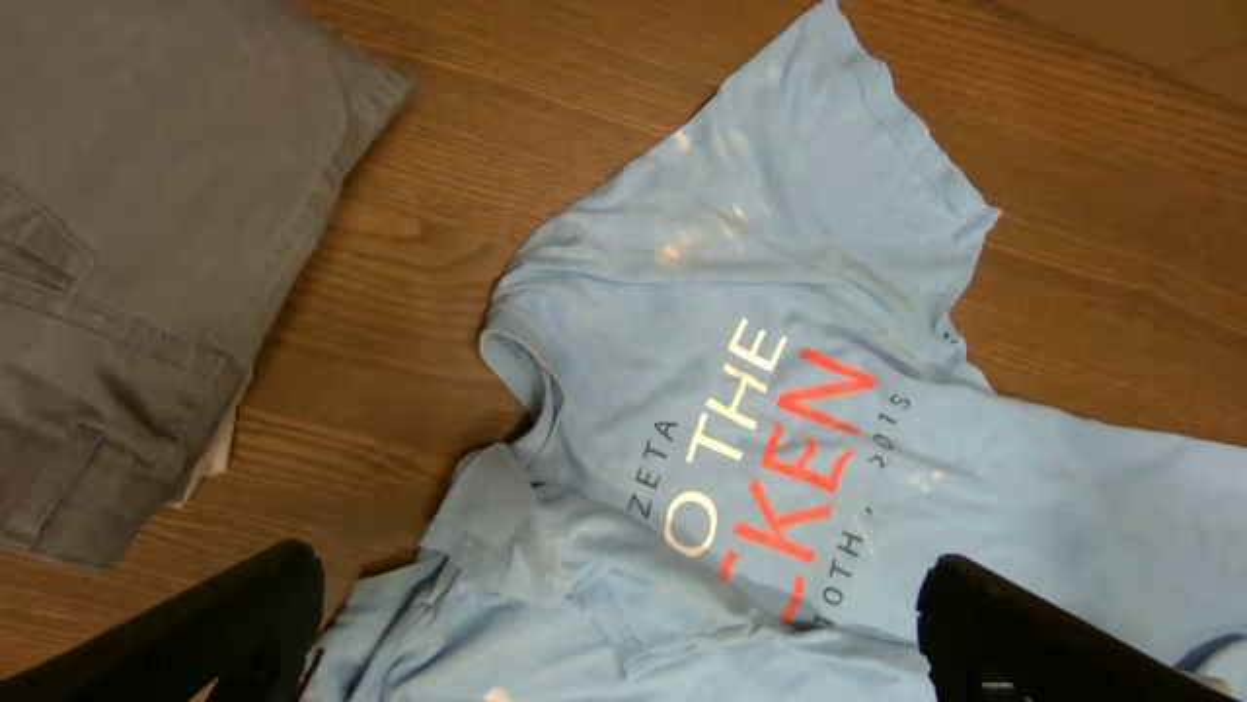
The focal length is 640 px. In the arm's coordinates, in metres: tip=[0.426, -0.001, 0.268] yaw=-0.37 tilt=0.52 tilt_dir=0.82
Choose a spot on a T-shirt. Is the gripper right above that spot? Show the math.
T-shirt: pixel (776, 449)
Going straight down, the gripper lands at: (524, 422)
Offset right in the picture ≈ 0.152 m
Offset up in the picture ≈ -0.016 m
Picture right, in the arm's axes = (cos(yaw), sin(yaw)) = (cos(-0.37), sin(-0.37)) = (0.932, -0.362)
Picture up, in the arm's axes = (-sin(yaw), cos(yaw)) = (0.362, 0.932)
Move = offset right × picture right + offset up × picture up = 0.152 × (0.932, -0.362) + (-0.016) × (0.362, 0.932) = (0.136, -0.070) m
Goal = tip + move = (0.426, -0.001) + (0.136, -0.070) = (0.562, -0.071) m
Length of the move = √(0.136² + (-0.070)²) = 0.153 m
Lined up (within 0.02 m)? 0.153 ≥ 0.02, so no
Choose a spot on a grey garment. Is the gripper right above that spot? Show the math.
Grey garment: pixel (197, 114)
Going straight down, the gripper lands at: (524, 422)
Offset right in the picture ≈ -0.143 m
Offset up in the picture ≈ 0.137 m
Picture right, in the arm's axes = (cos(yaw), sin(yaw)) = (cos(-0.37), sin(-0.37)) = (0.932, -0.362)
Picture up, in the arm's axes = (-sin(yaw), cos(yaw)) = (0.362, 0.932)
Move = offset right × picture right + offset up × picture up = -0.143 × (0.932, -0.362) + 0.137 × (0.362, 0.932) = (-0.084, 0.179) m
Goal = tip + move = (0.426, -0.001) + (-0.084, 0.179) = (0.342, 0.178) m
Length of the move = √((-0.084)² + 0.179²) = 0.198 m
Lined up (within 0.02 m)? 0.198 ≥ 0.02, so no
